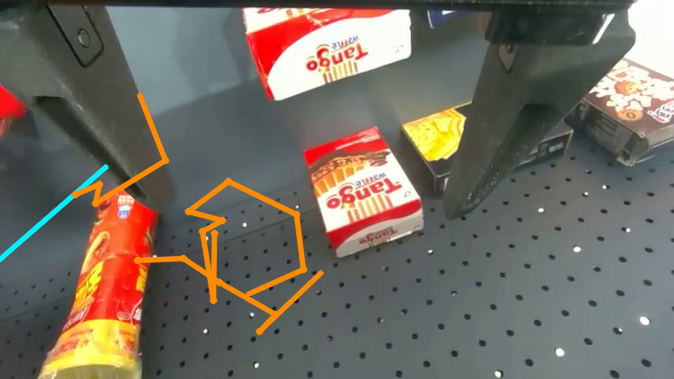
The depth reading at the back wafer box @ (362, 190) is 36.7 centimetres.
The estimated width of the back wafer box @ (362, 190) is 9.7 centimetres.
